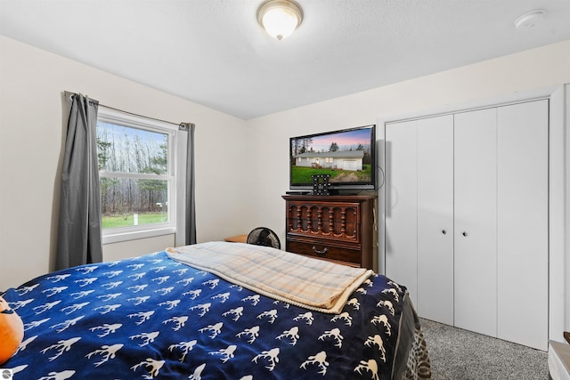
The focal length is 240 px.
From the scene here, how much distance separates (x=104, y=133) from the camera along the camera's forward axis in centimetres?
266

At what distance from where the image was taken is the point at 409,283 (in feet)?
8.63

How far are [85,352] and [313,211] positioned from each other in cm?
228

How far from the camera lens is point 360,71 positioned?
2.44m

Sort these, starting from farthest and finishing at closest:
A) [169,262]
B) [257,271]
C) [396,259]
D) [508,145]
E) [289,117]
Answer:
[289,117], [396,259], [508,145], [169,262], [257,271]

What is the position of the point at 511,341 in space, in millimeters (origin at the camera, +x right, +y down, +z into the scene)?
(1988, 1328, 2125)

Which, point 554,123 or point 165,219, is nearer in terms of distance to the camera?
point 554,123

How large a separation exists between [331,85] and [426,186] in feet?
4.95

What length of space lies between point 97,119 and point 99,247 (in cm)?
132

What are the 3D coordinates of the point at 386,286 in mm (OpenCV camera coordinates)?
(580, 547, 1378)

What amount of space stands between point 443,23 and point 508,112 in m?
1.06

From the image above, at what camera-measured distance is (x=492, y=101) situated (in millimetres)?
2180

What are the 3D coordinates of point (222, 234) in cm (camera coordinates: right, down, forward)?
(-95, 68, 368)

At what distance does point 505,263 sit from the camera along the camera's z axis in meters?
2.15

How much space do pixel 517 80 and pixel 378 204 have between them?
5.30 feet

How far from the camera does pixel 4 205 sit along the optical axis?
1937mm

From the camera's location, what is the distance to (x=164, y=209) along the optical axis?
317 centimetres

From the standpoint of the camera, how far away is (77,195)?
7.41ft

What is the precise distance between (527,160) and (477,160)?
33 cm

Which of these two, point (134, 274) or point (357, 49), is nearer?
point (134, 274)

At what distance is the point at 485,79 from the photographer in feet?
7.33

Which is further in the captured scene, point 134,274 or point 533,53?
point 533,53

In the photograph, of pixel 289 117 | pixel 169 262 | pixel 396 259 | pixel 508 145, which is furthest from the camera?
pixel 289 117
